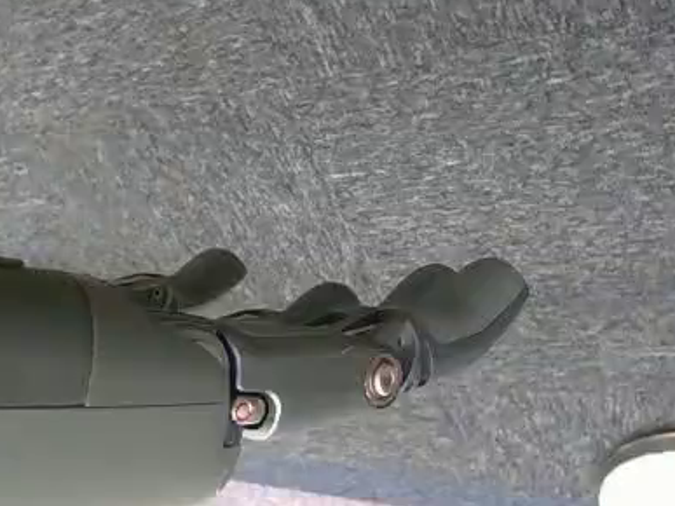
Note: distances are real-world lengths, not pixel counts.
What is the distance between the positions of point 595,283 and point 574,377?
6.41 inches

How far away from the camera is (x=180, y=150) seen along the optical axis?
0.951m

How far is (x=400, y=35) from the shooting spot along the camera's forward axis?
0.725 metres

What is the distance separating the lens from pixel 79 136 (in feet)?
3.305

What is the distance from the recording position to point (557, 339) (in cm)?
91.8

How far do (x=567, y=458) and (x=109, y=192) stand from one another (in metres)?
0.734

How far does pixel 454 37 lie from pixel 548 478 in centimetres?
68.7

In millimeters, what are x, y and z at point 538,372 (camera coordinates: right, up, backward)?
(251, -148, -968)

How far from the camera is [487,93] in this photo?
73.0cm

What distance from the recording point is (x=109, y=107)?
3.107 ft

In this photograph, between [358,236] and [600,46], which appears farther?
[358,236]

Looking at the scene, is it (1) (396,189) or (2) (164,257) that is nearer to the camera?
(1) (396,189)

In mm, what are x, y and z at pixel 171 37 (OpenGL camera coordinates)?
(-187, 244, -832)

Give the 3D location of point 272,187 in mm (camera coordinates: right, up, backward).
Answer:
(-80, 82, -929)

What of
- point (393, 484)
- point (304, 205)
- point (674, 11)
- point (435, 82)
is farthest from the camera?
point (393, 484)

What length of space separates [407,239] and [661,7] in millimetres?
389

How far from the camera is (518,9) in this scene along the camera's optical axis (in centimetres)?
66.2

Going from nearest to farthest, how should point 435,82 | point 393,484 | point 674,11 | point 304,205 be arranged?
point 674,11 < point 435,82 < point 304,205 < point 393,484

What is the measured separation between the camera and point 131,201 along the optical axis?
105.8 centimetres

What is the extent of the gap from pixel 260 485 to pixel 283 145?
82.2 cm

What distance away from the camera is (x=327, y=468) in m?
1.328

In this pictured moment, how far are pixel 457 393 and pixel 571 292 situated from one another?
10.45 inches

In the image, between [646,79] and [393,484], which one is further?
[393,484]
